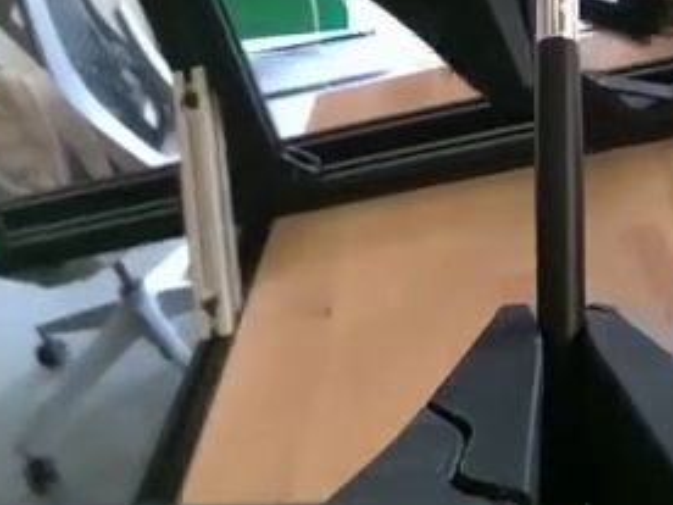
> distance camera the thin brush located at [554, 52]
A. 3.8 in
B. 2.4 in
A.
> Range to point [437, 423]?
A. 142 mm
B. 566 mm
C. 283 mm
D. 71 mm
D.
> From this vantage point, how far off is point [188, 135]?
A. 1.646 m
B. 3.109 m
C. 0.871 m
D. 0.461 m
D.
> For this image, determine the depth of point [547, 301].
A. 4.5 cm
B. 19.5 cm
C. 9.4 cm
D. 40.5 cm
C.
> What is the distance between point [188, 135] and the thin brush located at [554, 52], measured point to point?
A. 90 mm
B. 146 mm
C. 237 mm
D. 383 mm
D.
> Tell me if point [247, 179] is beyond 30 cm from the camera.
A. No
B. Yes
B.
